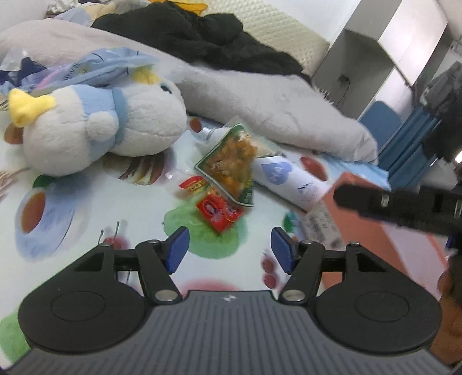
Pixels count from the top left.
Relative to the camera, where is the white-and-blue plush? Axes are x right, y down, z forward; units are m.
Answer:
(-0.122, -0.051, 0.173)
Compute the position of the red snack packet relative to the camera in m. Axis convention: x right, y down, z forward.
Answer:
(-0.012, 0.036, 0.251)
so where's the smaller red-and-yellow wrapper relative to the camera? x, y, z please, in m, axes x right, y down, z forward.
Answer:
(-0.047, 0.002, 0.273)
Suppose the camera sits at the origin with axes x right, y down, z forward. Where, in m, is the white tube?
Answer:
(0.091, -0.008, 0.332)
